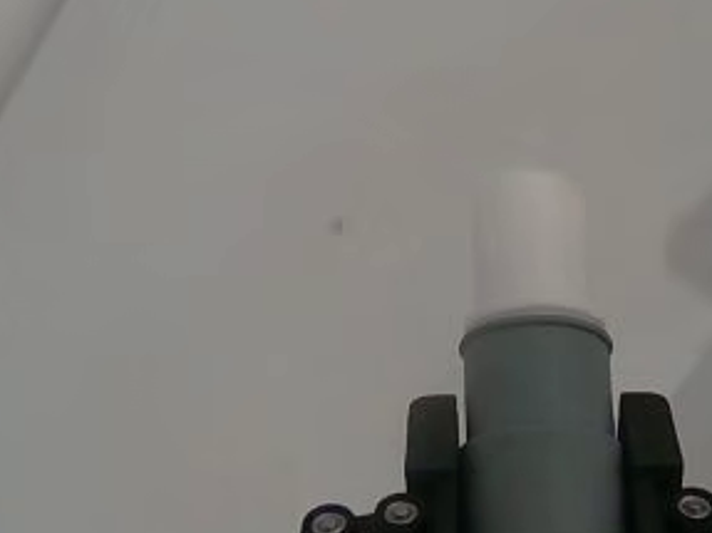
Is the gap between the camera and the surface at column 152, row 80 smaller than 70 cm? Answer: Yes
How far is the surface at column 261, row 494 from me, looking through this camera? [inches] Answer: 9.3 in
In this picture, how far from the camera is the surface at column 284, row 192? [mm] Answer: 291 mm
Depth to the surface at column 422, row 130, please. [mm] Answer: 292 mm
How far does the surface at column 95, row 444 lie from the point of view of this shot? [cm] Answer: 25.6 cm
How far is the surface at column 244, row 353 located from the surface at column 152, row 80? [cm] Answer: 11.5 cm
